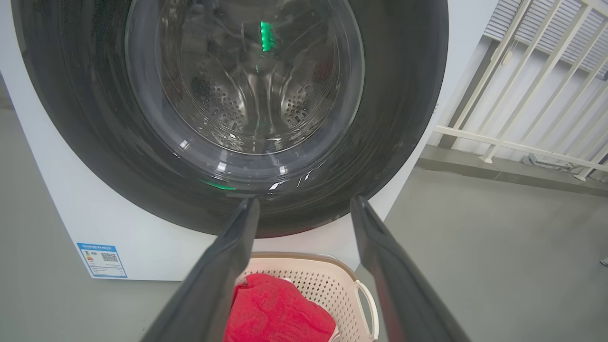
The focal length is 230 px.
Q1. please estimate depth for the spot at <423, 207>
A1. 109.0 cm

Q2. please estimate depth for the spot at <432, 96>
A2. 29.5 cm

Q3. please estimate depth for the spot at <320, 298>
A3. 53.3 cm

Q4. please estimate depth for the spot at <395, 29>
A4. 26.9 cm

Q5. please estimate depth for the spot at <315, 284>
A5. 52.7 cm

